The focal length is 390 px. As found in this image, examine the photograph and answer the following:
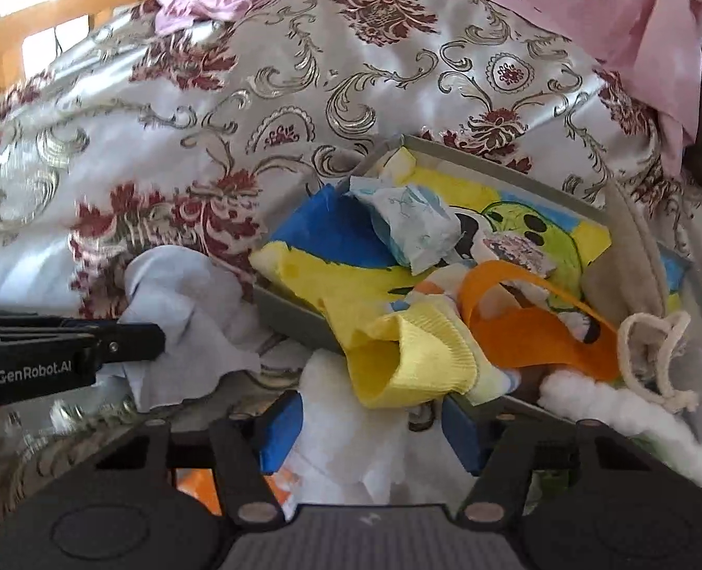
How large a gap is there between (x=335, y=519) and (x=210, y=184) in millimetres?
315

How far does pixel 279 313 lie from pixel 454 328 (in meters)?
0.100

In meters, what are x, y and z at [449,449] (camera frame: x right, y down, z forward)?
(0.052, 0.087, 0.188)

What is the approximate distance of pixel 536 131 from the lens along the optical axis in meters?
0.381

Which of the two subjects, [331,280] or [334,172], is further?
[334,172]

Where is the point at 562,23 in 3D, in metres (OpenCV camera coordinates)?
(0.417, -0.543, 0.566)

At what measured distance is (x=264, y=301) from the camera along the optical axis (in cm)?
21.5

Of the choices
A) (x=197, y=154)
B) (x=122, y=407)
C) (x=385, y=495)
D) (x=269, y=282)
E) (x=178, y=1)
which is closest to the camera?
(x=385, y=495)

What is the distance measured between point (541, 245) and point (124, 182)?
360 millimetres

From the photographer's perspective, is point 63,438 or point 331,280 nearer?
point 63,438

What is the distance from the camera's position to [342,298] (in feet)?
0.708

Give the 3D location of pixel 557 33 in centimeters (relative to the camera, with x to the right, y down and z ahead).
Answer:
(31.6, -40.4, 45.1)

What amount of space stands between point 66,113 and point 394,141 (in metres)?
0.320

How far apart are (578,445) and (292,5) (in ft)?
1.980

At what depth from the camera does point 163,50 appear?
376mm

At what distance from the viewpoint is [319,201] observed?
271 millimetres

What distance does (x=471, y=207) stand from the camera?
1.131ft

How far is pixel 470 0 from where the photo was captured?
1.457 ft

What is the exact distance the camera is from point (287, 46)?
0.400m

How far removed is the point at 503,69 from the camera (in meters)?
0.409

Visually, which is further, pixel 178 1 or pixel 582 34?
pixel 582 34

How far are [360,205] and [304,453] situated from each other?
0.201 metres

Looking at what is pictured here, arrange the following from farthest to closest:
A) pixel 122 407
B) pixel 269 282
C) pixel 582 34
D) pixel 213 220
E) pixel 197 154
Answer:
pixel 582 34, pixel 197 154, pixel 213 220, pixel 269 282, pixel 122 407
